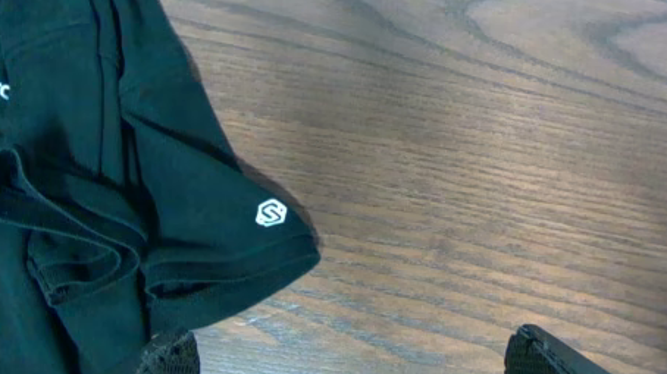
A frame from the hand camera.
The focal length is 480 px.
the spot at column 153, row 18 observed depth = 32.9 cm
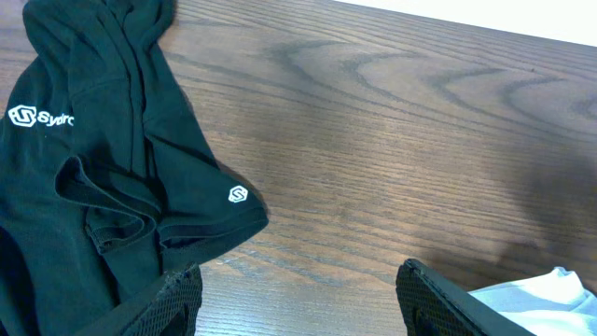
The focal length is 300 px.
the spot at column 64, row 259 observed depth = 26.2 cm
